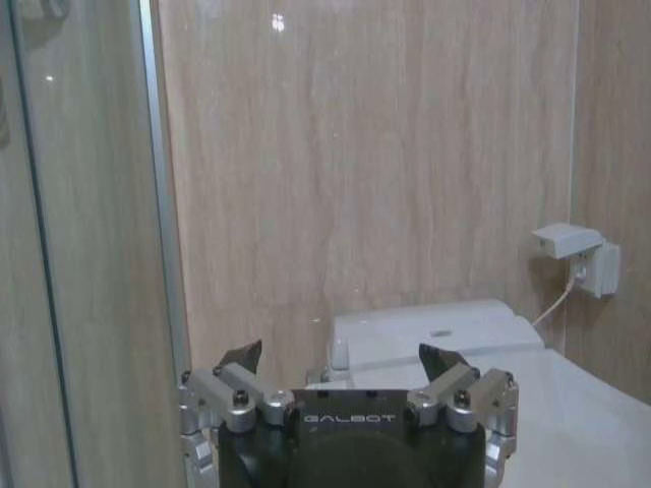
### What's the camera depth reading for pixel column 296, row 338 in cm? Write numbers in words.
Eighty-seven centimetres

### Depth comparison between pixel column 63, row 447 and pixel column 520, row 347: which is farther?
Pixel column 520, row 347

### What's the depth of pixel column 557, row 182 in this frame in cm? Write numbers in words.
Eighty-eight centimetres

